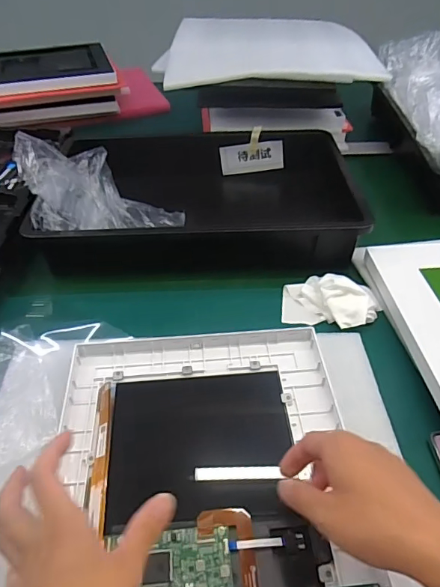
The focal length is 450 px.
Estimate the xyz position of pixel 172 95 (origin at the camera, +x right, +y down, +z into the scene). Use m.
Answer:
(-0.105, -0.437, 1.000)

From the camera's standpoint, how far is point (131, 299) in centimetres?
63.9

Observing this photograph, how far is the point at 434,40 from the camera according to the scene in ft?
2.826

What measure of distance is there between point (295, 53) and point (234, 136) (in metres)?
0.152

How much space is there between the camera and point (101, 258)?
63.6cm

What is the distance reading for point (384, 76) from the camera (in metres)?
0.645

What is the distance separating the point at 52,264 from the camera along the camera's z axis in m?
0.602

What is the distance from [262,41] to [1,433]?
69.2 centimetres

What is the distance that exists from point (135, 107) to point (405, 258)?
2.187ft

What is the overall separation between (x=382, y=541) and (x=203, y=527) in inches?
6.06

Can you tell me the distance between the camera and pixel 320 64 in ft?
2.123

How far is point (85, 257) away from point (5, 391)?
229 millimetres

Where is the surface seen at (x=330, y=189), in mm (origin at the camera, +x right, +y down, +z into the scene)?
(184, -173, 756)

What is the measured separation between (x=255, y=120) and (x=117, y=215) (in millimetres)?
313

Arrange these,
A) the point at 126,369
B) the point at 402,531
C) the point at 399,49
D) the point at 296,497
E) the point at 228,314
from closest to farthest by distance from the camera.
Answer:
the point at 402,531, the point at 296,497, the point at 126,369, the point at 228,314, the point at 399,49

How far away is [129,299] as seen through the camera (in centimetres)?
63.7

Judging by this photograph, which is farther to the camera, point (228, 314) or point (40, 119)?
point (40, 119)

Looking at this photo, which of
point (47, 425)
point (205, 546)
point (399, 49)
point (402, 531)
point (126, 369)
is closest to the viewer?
point (402, 531)

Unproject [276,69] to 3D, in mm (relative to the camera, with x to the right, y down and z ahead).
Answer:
(82, -324, 655)

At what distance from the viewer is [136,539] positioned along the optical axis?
0.277 meters

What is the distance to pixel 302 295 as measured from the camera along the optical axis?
550mm

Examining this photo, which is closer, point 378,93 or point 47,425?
point 47,425

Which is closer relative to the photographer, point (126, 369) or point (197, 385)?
point (126, 369)
